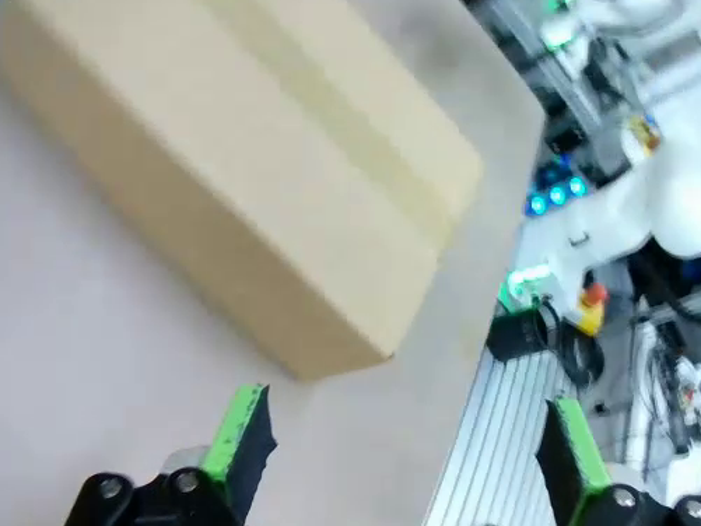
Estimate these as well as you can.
range to the surface at [115, 217]: 33.5 cm
camera range to the surface at [192, 263]: 34.7 cm
farther from lens, the surface at [668, 105] or the surface at [298, 193]: The surface at [668, 105]
the surface at [32, 190] distance from the surface at [668, 105]: 189.4 cm
the surface at [32, 190] z-depth: 30.0 cm
estimated depth of the surface at [72, 337]: 29.1 cm
lens-to-surface at [255, 192] distance: 29.4 cm
